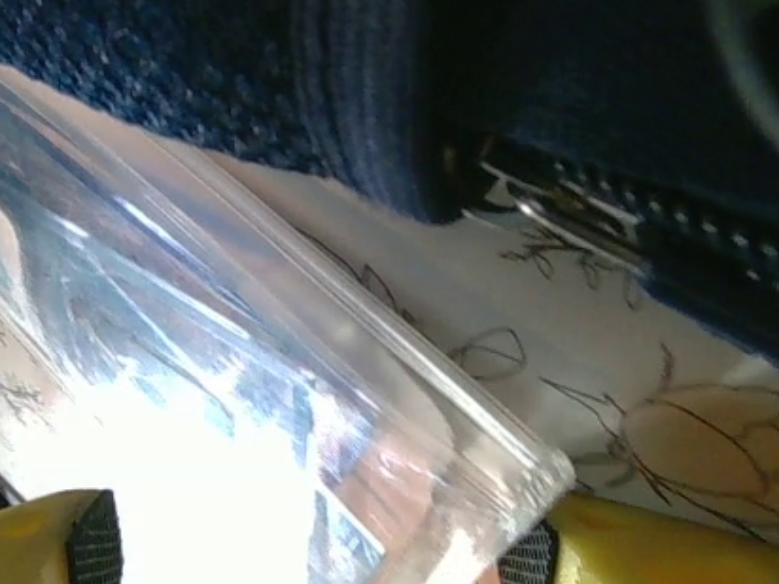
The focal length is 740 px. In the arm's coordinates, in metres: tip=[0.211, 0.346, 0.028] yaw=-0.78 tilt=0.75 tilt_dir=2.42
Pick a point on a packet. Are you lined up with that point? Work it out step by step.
Packet: pixel (256, 411)
Going straight down, the gripper lands at: (392, 447)
Offset right in the picture ≈ -0.028 m
Offset up in the picture ≈ -0.009 m, ignoring height (the point only appears above the landing spot because of the viewpoint)
Picture right, in the arm's axes = (cos(yaw), sin(yaw)) = (cos(-0.78), sin(-0.78)) = (0.711, -0.703)
Picture up, in the arm's axes = (-sin(yaw), cos(yaw)) = (0.703, 0.711)
Move = offset right * picture right + offset up * picture up = -0.028 * (0.711, -0.703) + (-0.009) * (0.703, 0.711) = (-0.026, 0.013) m
New position = tip + move = (0.211, 0.346) + (-0.026, 0.013) = (0.185, 0.359) m
Distance to move = sqrt((-0.026)^2 + 0.013^2) = 0.029 m
Lined up (within 0.02 m)? 0.029 >= 0.02, so no
